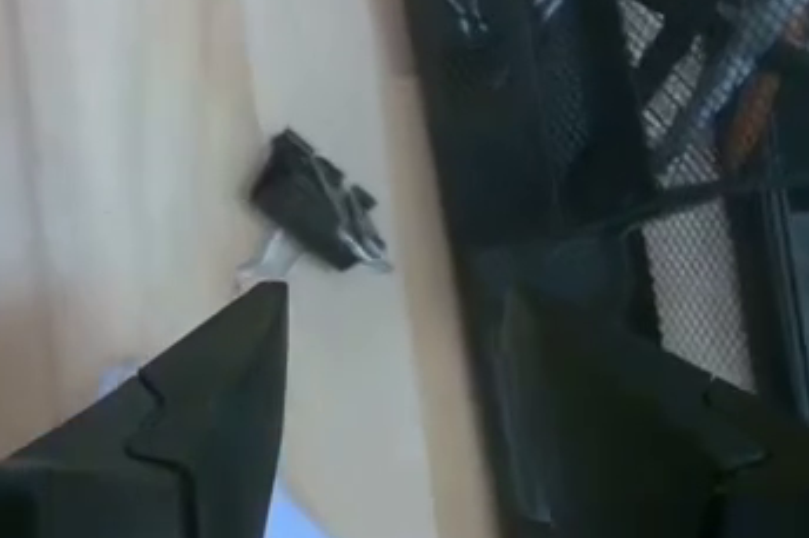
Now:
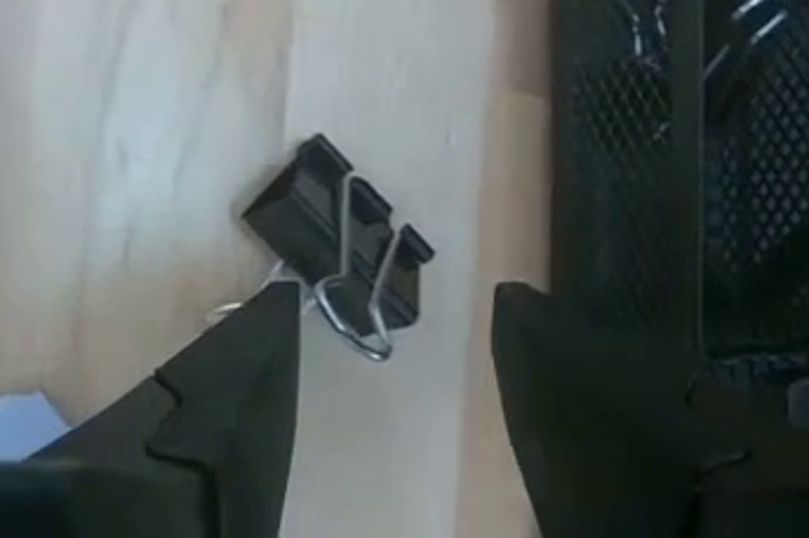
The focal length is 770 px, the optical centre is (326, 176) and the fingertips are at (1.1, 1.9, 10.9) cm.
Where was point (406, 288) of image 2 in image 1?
[365, 229]
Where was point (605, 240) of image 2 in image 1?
[479, 168]
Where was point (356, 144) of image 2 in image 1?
[306, 131]
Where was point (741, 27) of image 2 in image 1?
[538, 9]
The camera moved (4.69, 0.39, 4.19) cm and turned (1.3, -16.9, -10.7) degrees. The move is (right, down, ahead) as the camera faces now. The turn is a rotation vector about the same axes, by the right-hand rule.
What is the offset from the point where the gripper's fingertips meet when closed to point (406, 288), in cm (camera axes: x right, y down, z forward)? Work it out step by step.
Match in image 1: (365, 229)
Lens distortion: small
With the camera's turn undone = (365, 229) rotated by (-1.3, 16.9, 10.7) degrees = (589, 279)
Shift in x = 589 - 406 = 183 px
Pixels from centre = 589 - 326 = 263 px
Depth = (focal length * move right - pixels from centre * move ahead) / shift = (770 * 4.69 - 263 * 4.19) / 183 = (3611.3 - 1101.97) / 183 = 2509.33 / 183 = 13.7 cm
Right of the camera = (x - centre x) * depth / focal length = (406 - 326) * 13.7 / 770 = 1.4 cm
Down from the camera = (y - centre y) * depth / focal length = (288 - 176) * 13.7 / 770 = 2.0 cm
Offset = (right, down, depth) - fingertips = (1.4, 2.0, 13.7) - (1.1, 1.9, 10.9) = (0.3, 0.1, 2.8) cm
Between the fingers? no
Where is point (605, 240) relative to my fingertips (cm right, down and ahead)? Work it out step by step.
Match in image 1: (479, 168)
Lens distortion: small
With the camera's turn undone = (479, 168) rotated by (-1.3, 16.9, 10.7) degrees = (733, 240)
Shift in x = 733 - 605 = 128 px
Pixels from centre = 733 - 326 = 407 px
Depth = (focal length * move right - pixels from centre * move ahead) / shift = (770 * 4.69 - 407 * 4.19) / 128 = (3611.3 - 1705.33) / 128 = 1905.97 / 128 = 14.9 cm
Right of the camera = (x - centre x) * depth / focal length = (605 - 326) * 14.9 / 770 = 5.4 cm
Down from the camera = (y - centre y) * depth / focal length = (240 - 176) * 14.9 / 770 = 1.2 cm
Offset = (right, down, depth) - fingertips = (5.4, 1.2, 14.9) - (1.1, 1.9, 10.9) = (4.3, -0.7, 4.0) cm
Between the fingers? no
